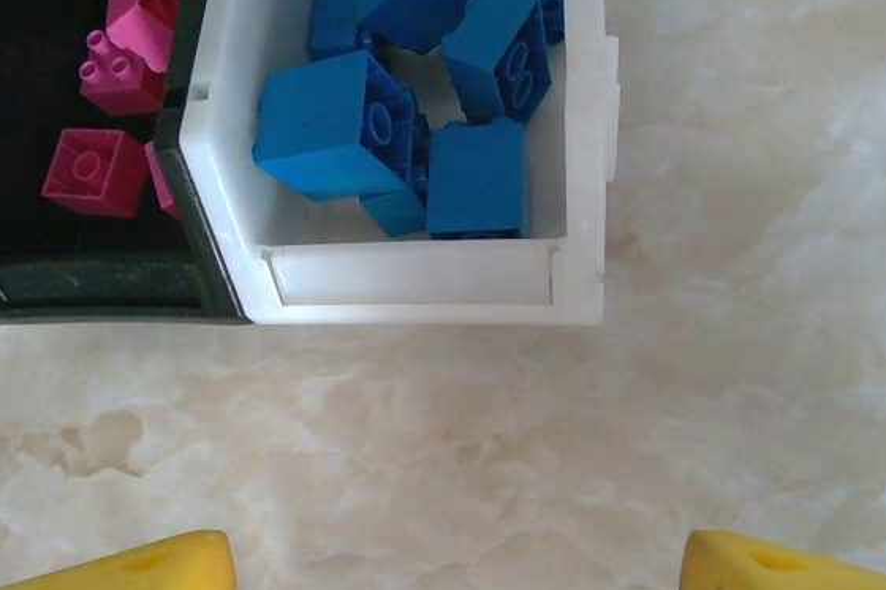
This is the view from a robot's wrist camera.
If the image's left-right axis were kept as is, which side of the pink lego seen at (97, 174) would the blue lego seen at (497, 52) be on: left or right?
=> Right
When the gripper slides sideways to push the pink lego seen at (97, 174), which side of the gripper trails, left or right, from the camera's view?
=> Right
